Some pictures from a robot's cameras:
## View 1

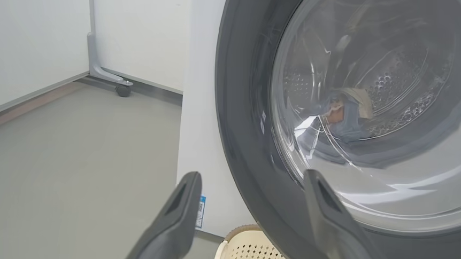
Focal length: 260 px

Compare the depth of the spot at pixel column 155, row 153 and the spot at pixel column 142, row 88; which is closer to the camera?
the spot at pixel column 155, row 153
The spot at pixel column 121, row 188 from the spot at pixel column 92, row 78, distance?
about 584 mm
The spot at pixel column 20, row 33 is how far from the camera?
about 730 mm
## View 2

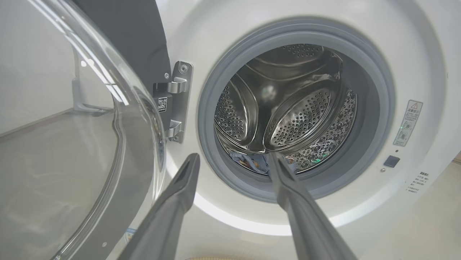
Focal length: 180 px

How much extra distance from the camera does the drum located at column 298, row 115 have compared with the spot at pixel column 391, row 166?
about 245 mm
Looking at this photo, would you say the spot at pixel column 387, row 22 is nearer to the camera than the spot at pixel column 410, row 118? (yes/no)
yes
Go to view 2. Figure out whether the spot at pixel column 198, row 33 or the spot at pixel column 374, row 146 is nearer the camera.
the spot at pixel column 198, row 33
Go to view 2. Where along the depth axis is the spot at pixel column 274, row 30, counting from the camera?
about 196 mm
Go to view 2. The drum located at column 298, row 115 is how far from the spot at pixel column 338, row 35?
about 326 mm
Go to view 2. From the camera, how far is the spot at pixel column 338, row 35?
about 205 mm
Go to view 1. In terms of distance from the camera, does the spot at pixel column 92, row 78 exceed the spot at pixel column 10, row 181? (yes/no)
yes
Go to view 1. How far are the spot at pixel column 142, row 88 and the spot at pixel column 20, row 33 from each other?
about 396 mm
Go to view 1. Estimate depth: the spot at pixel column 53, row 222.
about 529 mm
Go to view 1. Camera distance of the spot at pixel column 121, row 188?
about 636 mm
